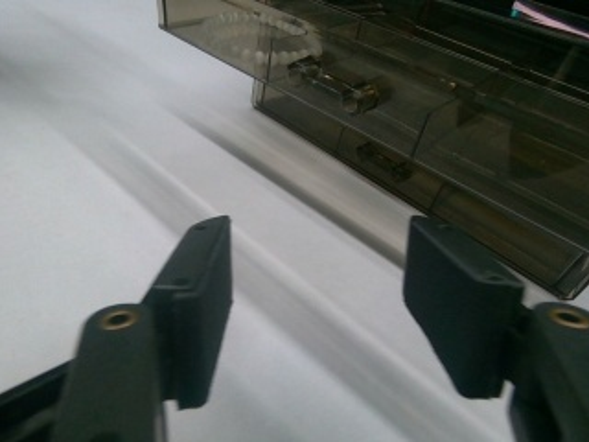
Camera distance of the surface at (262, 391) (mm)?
approx. 135 mm
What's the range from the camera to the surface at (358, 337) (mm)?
approx. 161 mm
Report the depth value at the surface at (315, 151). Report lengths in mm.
approx. 271 mm
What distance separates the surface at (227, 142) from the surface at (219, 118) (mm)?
approx. 33 mm
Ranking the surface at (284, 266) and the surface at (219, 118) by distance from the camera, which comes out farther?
the surface at (219, 118)
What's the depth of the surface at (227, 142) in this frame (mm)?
approx. 257 mm
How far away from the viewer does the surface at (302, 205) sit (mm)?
approx. 222 mm
